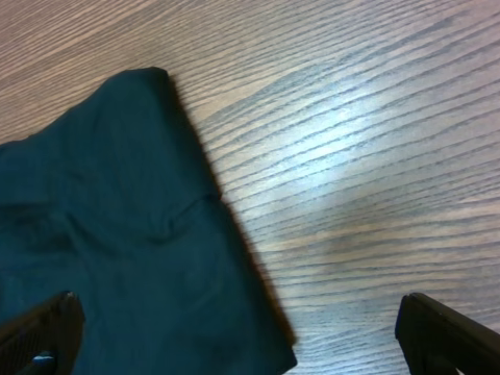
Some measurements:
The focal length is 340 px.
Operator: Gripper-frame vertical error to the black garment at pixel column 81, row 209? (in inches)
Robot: 2.8 down
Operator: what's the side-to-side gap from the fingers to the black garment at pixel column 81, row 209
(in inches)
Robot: 5.5 left
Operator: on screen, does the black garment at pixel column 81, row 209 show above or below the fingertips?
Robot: above
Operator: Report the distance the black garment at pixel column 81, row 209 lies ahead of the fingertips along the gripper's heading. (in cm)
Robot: 18.8
